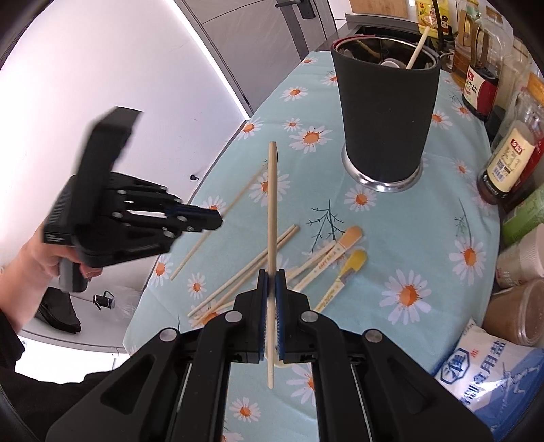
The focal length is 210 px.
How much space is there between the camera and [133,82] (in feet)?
2.739

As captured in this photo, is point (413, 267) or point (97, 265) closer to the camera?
point (97, 265)

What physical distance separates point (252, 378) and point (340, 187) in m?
0.266

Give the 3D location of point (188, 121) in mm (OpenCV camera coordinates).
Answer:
(-598, -761, 1312)

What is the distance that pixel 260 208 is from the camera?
11.43 inches

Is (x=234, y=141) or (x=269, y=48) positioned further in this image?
(x=269, y=48)

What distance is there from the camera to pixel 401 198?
224 millimetres

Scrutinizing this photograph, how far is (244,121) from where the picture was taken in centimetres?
175.5

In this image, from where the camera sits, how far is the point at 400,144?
0.169m

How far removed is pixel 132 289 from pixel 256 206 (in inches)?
54.17

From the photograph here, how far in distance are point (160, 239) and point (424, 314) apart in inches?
10.60

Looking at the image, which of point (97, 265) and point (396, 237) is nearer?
point (97, 265)

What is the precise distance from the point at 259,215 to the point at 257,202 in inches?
0.84

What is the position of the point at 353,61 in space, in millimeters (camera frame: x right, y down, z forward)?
(66, -130, 117)

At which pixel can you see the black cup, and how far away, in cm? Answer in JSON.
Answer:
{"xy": [386, 116], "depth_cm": 14.6}

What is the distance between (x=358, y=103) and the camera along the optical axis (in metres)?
0.156

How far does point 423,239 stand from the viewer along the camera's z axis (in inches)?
7.66

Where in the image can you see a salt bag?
(500, 377)

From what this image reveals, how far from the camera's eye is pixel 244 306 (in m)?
0.088
